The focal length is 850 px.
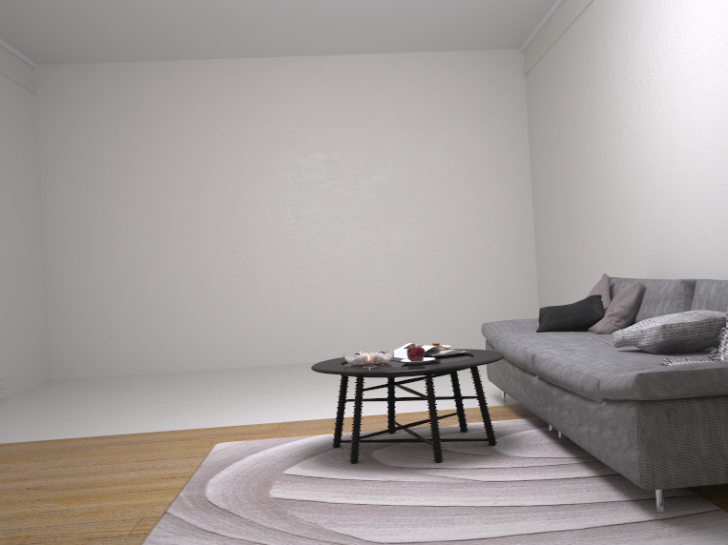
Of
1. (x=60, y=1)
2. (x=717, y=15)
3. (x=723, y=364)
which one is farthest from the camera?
(x=60, y=1)

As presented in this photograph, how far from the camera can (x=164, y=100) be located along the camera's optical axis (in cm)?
888

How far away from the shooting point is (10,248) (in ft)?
26.1

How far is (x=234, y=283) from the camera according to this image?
8891 millimetres

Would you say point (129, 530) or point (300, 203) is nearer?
point (129, 530)

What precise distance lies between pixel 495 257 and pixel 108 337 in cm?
409

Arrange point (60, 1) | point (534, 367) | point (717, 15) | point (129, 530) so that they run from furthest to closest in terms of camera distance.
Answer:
point (60, 1)
point (717, 15)
point (534, 367)
point (129, 530)

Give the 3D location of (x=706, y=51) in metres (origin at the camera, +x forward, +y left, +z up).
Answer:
(4.56, -1.90, 1.23)

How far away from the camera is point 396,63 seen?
8.94 metres

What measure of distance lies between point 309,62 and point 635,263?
4472 mm

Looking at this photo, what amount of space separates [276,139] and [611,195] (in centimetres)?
388

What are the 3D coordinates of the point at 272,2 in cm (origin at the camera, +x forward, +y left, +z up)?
(715, 77, 227)

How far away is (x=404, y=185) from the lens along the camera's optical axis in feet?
29.3

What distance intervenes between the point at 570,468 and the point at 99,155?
22.2 feet

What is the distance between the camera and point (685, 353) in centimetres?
350

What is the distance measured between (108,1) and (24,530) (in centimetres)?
497

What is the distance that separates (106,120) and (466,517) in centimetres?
709

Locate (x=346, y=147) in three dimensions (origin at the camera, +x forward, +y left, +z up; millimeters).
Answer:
(8924, 178, 1320)

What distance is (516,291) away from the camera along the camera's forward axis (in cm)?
897

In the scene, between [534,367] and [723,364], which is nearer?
[723,364]

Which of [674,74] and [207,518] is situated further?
[674,74]

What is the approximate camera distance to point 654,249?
552 centimetres

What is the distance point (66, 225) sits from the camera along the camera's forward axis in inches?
348
